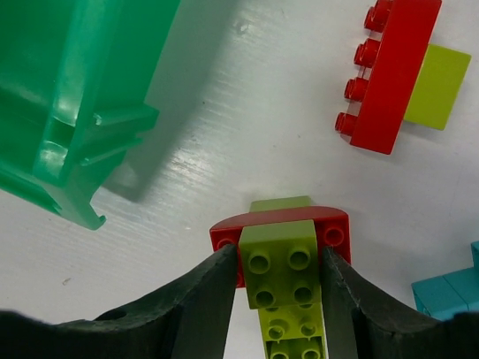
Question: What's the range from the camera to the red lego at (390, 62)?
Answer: Roughly 141 millimeters from the viewpoint.

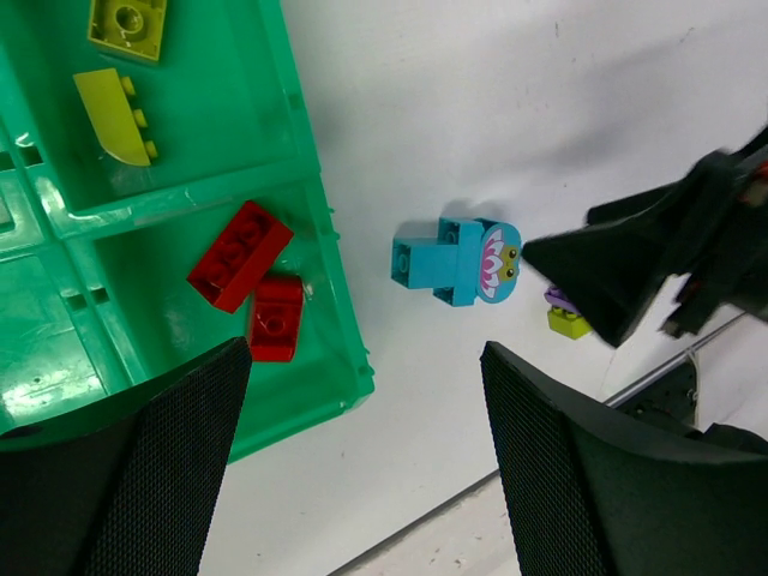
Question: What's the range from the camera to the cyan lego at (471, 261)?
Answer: Roughly 348 millimeters from the viewpoint.

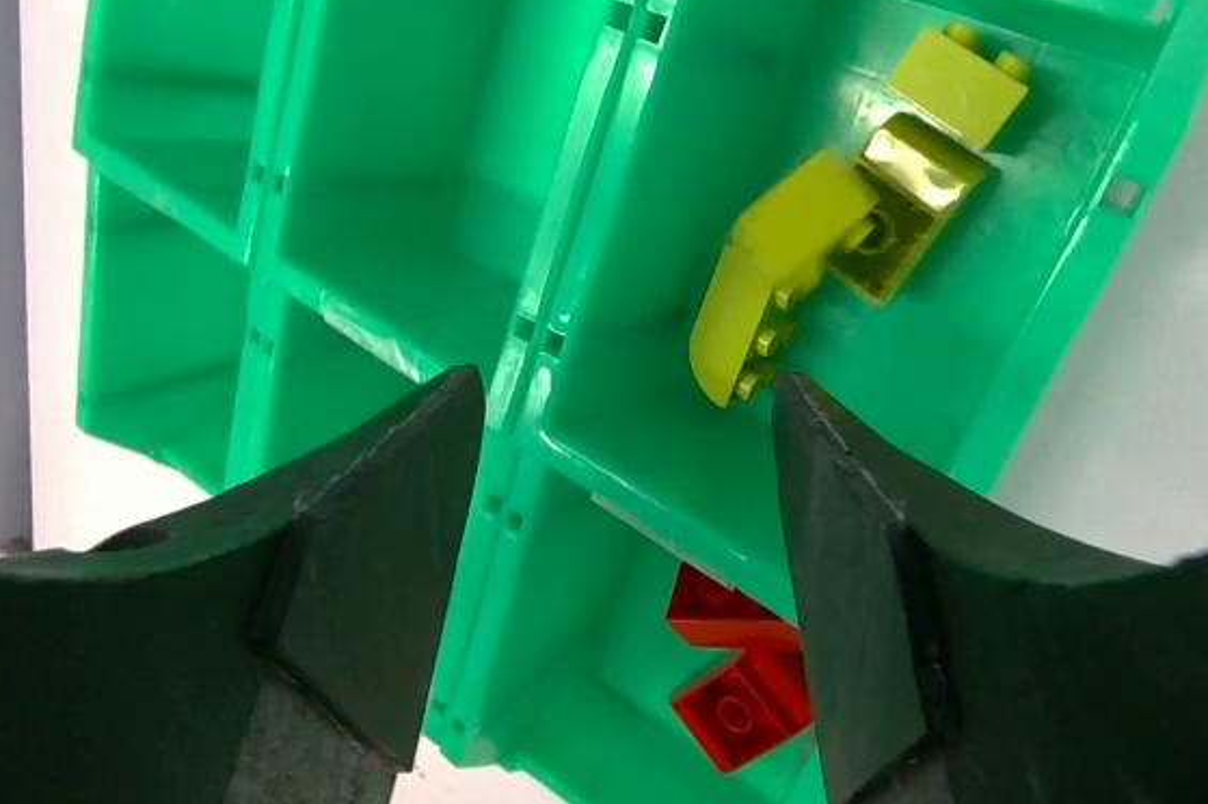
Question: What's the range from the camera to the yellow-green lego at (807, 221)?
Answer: Roughly 242 millimeters from the viewpoint.

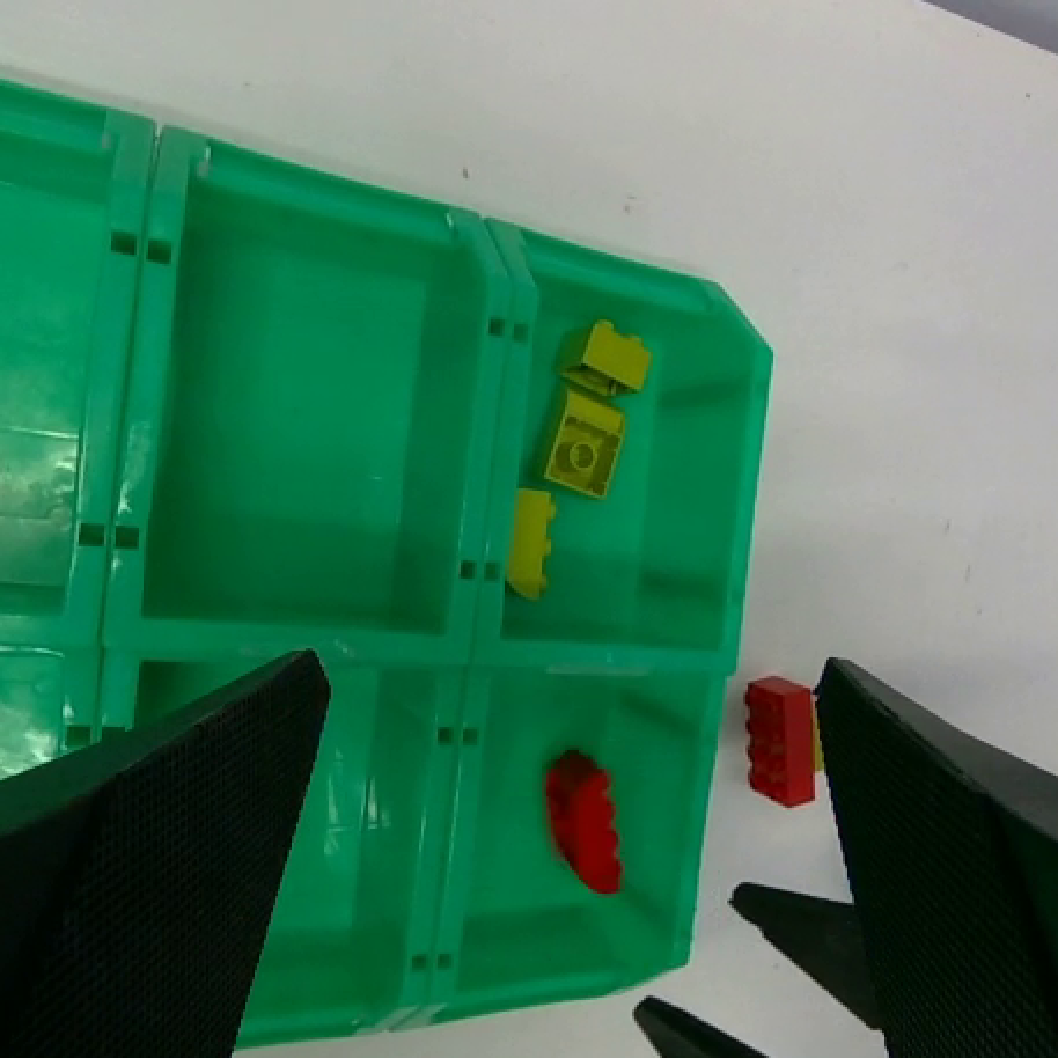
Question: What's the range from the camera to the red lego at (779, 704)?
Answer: Roughly 477 millimeters from the viewpoint.

